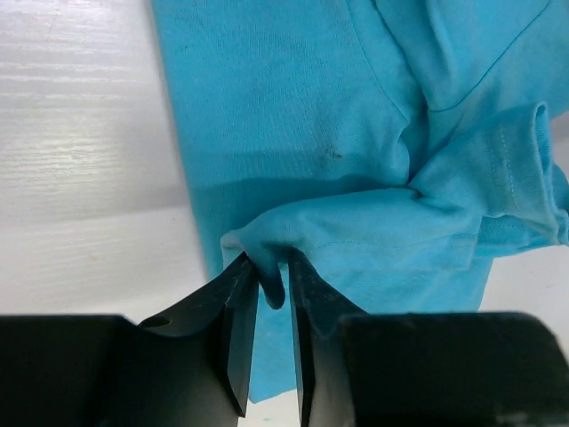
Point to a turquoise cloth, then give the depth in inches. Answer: (293, 107), 6 inches
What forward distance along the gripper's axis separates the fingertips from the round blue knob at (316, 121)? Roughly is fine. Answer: The camera can't see the round blue knob from here.
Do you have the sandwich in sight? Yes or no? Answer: no
